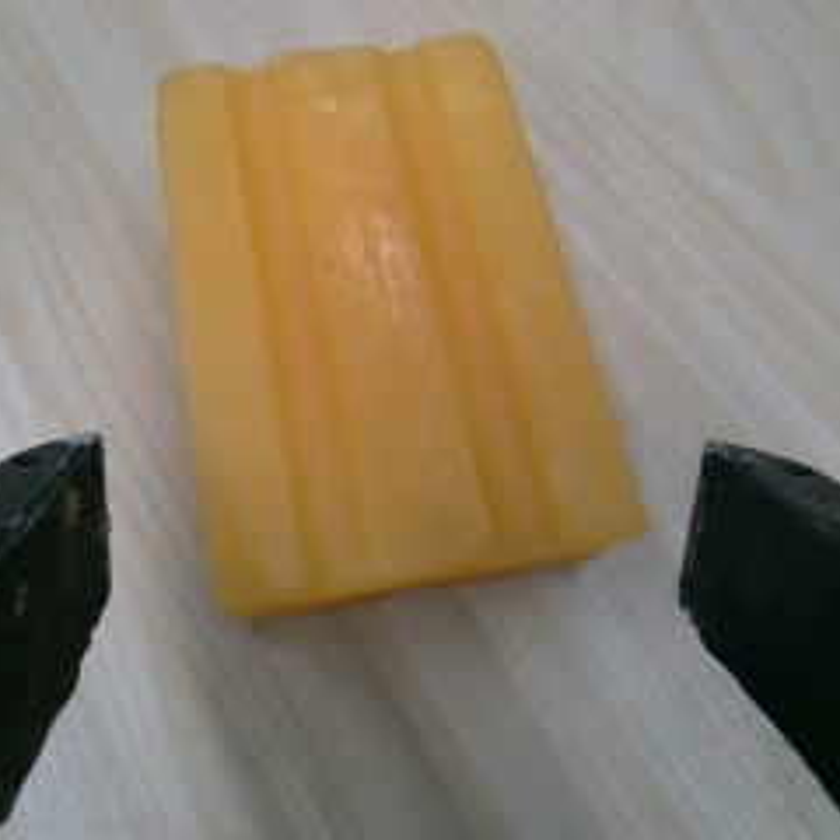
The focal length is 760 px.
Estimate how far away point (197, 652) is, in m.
0.148
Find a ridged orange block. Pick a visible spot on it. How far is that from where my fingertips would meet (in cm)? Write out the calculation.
Where the fingertips would meet: at (380, 463), depth ≈ 11.2 cm
Ridged orange block: at (411, 453), depth ≈ 13.0 cm
Ahead = object depth − fingertip depth = 13.0 − 11.2 = 1.8 cm
Right of the fingertips ≈ 0.7 cm
Down from the fingertips ≈ -0.1 cm
Total distance = √(ahead² + right² + down²) = √(1.8² + 0.7² + (-0.1)²) = 1.9 cm
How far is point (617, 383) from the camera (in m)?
0.166
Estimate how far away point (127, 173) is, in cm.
18.2
